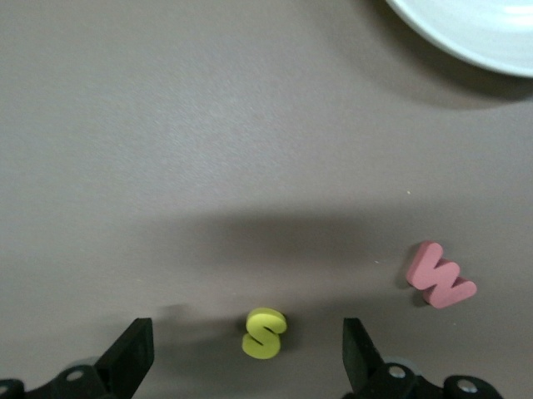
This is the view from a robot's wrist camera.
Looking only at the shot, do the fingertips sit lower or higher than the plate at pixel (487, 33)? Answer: Lower
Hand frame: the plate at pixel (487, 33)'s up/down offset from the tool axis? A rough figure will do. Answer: Up by 142 mm
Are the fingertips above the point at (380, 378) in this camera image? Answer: Yes
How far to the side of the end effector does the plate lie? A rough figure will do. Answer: Right by 112 mm
